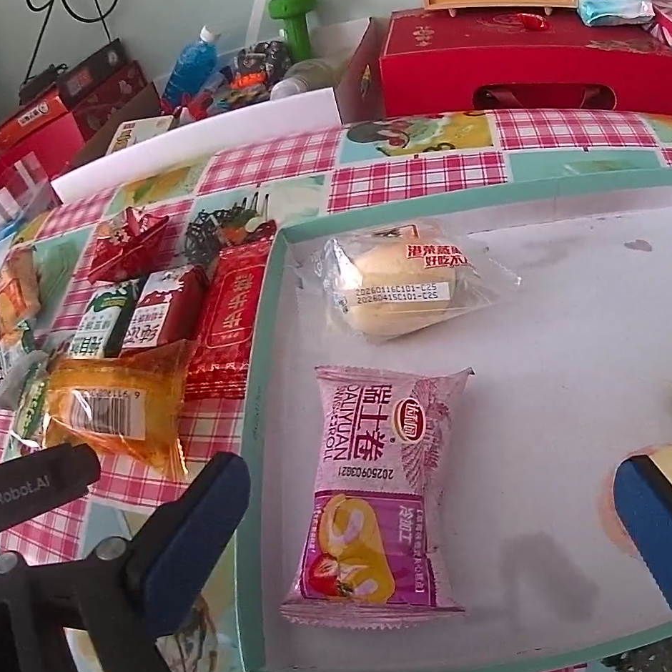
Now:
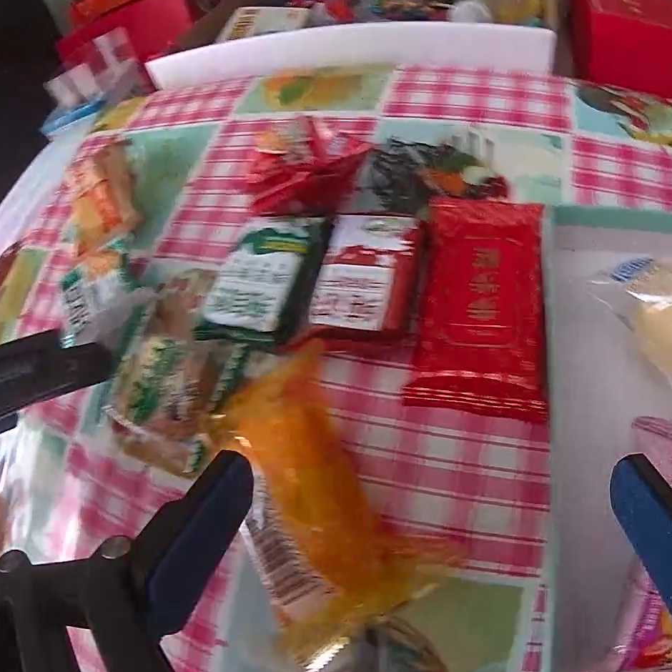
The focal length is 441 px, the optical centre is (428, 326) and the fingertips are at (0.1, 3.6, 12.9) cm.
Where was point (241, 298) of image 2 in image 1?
[86, 342]
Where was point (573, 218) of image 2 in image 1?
[302, 234]
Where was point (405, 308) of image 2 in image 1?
[178, 329]
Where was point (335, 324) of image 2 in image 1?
[132, 346]
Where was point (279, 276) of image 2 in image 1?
[107, 323]
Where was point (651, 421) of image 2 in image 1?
[326, 370]
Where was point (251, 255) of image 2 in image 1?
[94, 313]
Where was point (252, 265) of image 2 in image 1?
[93, 319]
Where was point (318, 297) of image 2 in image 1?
[128, 332]
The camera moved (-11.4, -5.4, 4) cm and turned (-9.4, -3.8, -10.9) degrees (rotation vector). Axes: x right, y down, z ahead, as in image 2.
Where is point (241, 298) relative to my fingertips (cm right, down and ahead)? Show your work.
Match in image 1: (86, 342)
Lens distortion: too large to triangulate
Estimated depth: about 18.9 cm
Right of the camera: about -8.5 cm
Down from the camera: about -1.3 cm
Offset = (right, down, depth) - fingertips = (-8.5, -1.3, 18.9) - (0.1, 3.6, 12.9) = (-8.6, -4.9, 6.0) cm
Is that point where the fingertips would close? no
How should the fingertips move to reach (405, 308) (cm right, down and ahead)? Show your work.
Match in image 1: (178, 329)
Lens distortion: too large to triangulate
Estimated depth: about 18.7 cm
Right of the camera = (x - centre x) * depth / focal length = (405 - 428) * 18.7 / 441 = -1.0 cm
Down from the camera = (y - centre y) * depth / focal length = (308 - 326) * 18.7 / 441 = -0.8 cm
Offset = (right, down, depth) - fingertips = (-1.0, -0.8, 18.7) - (0.1, 3.6, 12.9) = (-1.1, -4.4, 5.8) cm
Is that point where the fingertips would close? no
